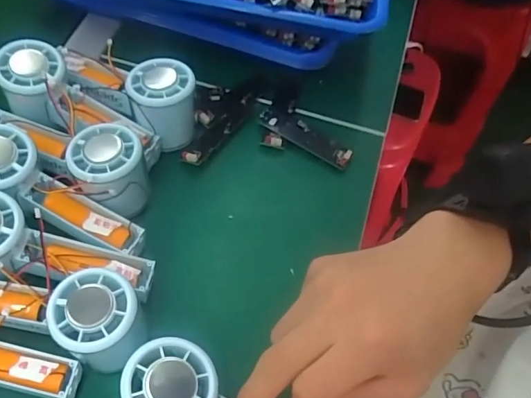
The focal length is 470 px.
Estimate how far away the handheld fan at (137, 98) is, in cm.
42.0
